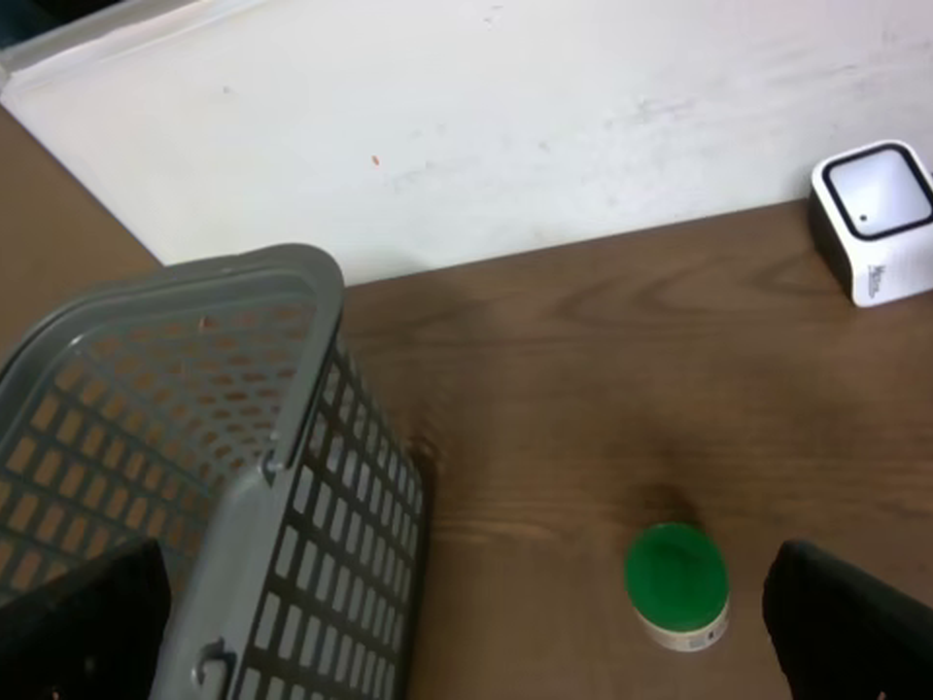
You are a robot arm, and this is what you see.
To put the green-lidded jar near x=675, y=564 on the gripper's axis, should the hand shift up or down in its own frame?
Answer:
Down.
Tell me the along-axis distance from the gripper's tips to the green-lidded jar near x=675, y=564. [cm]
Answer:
24.0 cm.
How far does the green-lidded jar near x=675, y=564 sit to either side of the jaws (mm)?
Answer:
Right: 140 mm.
